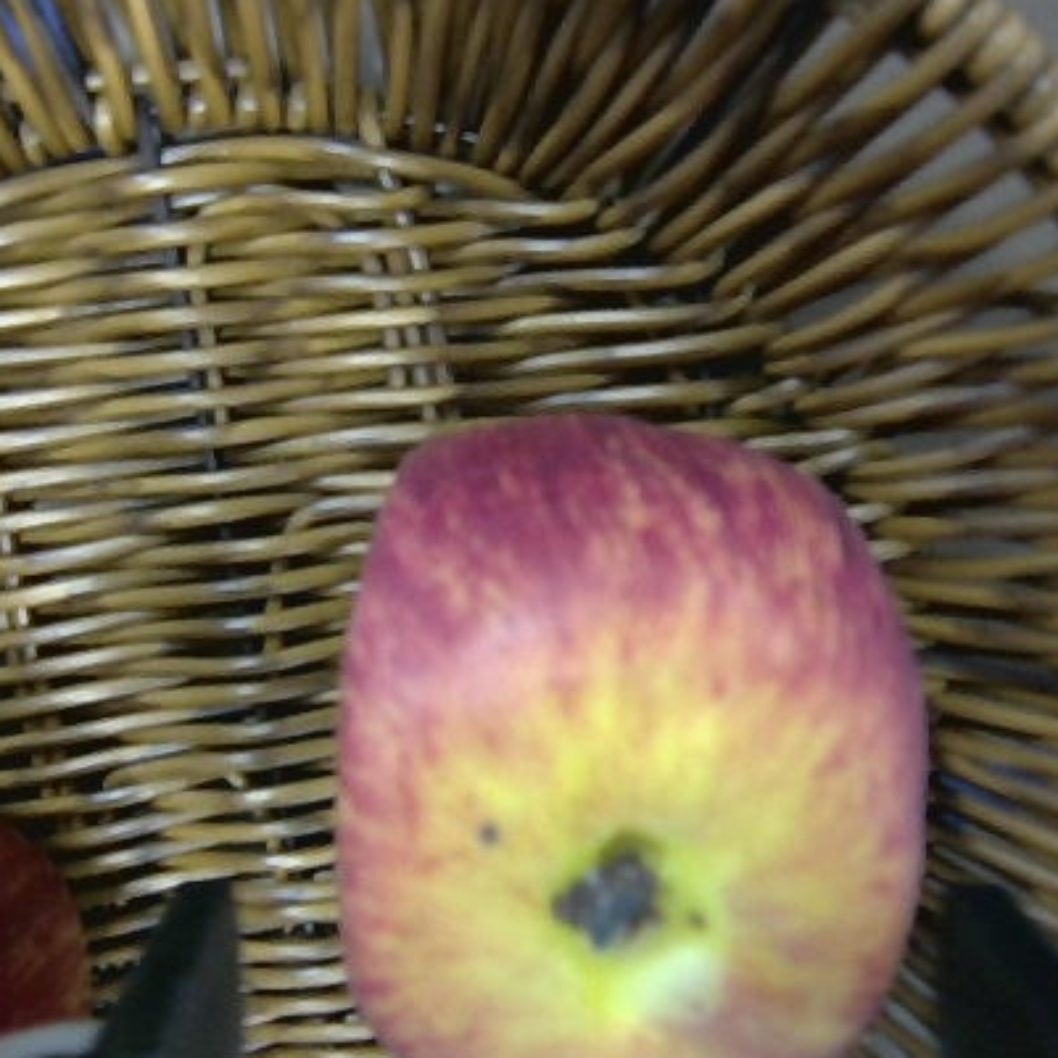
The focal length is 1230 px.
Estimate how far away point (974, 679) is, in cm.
17.3
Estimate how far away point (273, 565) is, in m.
0.181
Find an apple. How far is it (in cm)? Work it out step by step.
Pixel: (629, 824)
Opposite edges: (338, 765), (923, 782)
Apparent size = sqrt((923 - 338)^2 + (782 - 765)^2) = 585 px
Actual size ≈ 5.9 cm
Distance from the camera = focal length * actual size / apparent size = 1230 * 5.9 / 585 = 12.4 cm
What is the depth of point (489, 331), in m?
0.170
